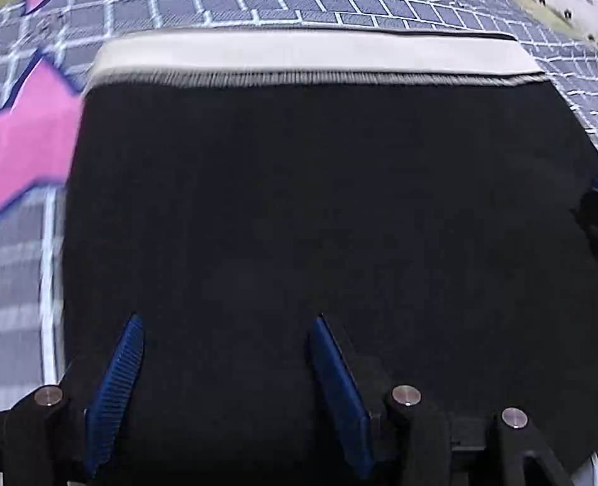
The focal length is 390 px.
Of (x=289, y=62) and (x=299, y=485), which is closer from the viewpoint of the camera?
(x=299, y=485)

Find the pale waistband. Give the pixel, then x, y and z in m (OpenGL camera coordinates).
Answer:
[315, 54], at (0.012, 0.102, -0.194)

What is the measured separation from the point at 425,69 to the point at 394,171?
0.292 ft

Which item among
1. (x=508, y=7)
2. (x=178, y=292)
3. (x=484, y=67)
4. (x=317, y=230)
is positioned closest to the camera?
(x=178, y=292)

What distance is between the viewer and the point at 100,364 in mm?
82

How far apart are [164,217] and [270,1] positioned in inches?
12.24

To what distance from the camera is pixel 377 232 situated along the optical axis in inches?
5.88

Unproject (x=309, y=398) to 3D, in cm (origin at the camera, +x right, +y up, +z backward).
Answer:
(0.4, -4.7, -11.1)

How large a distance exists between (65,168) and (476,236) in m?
0.221

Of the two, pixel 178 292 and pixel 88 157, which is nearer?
pixel 178 292

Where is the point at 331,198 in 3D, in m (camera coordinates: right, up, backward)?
(0.013, 0.017, -0.153)

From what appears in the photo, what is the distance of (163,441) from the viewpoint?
9.7cm

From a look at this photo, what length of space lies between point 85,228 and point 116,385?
74 mm

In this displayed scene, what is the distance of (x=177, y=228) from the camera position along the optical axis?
135mm

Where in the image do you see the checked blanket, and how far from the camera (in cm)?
(296, 0), 34.9 cm

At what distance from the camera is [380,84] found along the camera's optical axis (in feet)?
0.628

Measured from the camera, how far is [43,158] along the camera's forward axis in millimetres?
195

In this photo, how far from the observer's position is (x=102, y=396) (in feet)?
0.238

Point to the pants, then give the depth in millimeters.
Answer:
[327, 227], 146 millimeters

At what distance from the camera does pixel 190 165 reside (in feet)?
0.487
